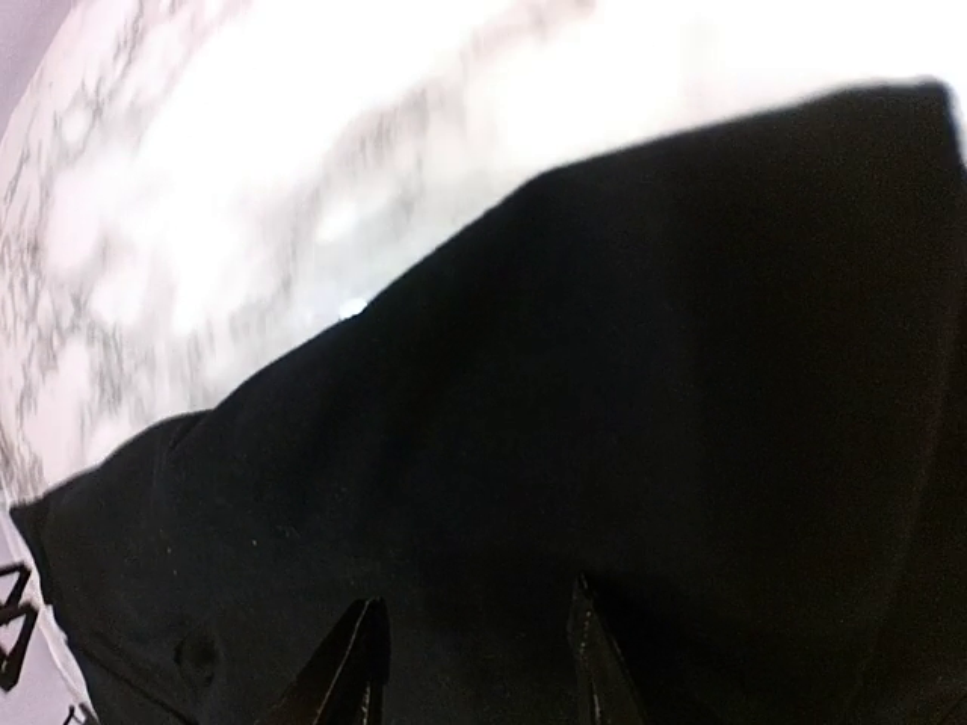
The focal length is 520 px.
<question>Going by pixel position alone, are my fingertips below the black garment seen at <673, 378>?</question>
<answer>yes</answer>
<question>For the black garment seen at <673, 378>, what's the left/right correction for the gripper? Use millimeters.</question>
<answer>right by 32</answer>
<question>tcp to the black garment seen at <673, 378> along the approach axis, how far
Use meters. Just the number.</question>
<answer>0.010</answer>
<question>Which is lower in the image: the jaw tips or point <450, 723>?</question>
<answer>point <450, 723></answer>
